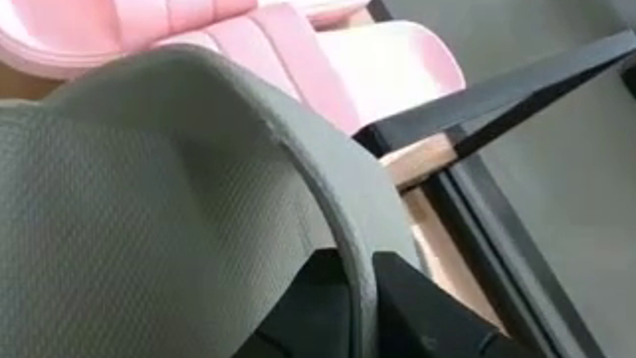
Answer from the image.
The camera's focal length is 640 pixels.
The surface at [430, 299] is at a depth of 8.6 cm.
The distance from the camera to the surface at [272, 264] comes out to 12.4 cm.
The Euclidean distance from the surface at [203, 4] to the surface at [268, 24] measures 3.1 cm.
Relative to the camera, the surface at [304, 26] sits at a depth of 30.6 cm.
